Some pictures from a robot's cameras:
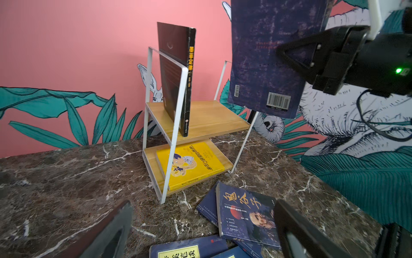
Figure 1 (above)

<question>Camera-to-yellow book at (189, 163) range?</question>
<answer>about 0.503 meters</answer>
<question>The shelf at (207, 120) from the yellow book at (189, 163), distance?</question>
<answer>about 0.160 meters</answer>
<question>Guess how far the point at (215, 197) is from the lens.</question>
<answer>about 0.461 meters</answer>
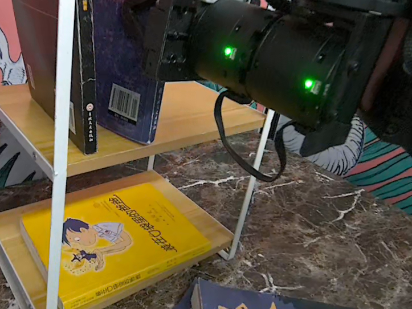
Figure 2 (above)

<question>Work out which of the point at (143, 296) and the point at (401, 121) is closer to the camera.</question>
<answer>the point at (401, 121)</answer>
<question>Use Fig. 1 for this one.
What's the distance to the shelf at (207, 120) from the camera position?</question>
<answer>about 0.444 meters</answer>
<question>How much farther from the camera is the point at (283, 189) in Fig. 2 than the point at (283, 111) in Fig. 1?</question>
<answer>0.530 meters</answer>
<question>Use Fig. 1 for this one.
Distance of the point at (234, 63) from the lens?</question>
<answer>about 0.308 meters</answer>
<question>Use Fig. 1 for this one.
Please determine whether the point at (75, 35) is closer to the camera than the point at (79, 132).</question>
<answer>yes</answer>
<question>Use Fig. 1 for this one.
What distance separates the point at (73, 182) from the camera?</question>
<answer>about 0.413 meters</answer>
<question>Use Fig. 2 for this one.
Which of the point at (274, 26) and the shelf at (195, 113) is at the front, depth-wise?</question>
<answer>the point at (274, 26)</answer>
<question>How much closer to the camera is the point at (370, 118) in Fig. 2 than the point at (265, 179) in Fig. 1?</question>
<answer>0.354 meters</answer>
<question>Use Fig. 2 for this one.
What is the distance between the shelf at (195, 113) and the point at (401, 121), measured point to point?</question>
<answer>about 0.271 meters</answer>
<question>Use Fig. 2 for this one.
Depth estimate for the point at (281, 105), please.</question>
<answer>about 0.245 meters</answer>
